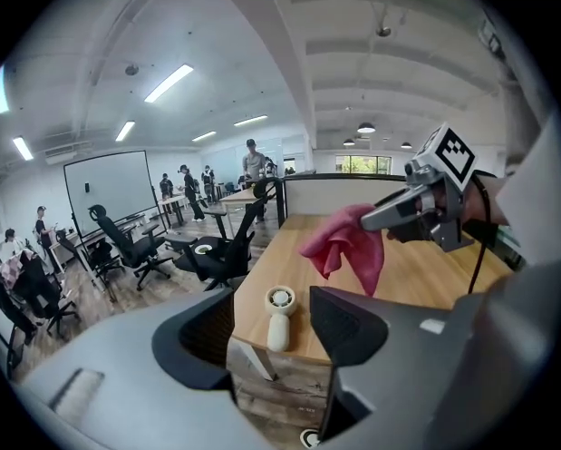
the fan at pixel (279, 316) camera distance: 25 cm
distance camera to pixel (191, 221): 344 cm
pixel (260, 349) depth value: 22 cm
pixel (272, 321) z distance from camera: 24 cm
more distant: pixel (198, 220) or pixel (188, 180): pixel (198, 220)
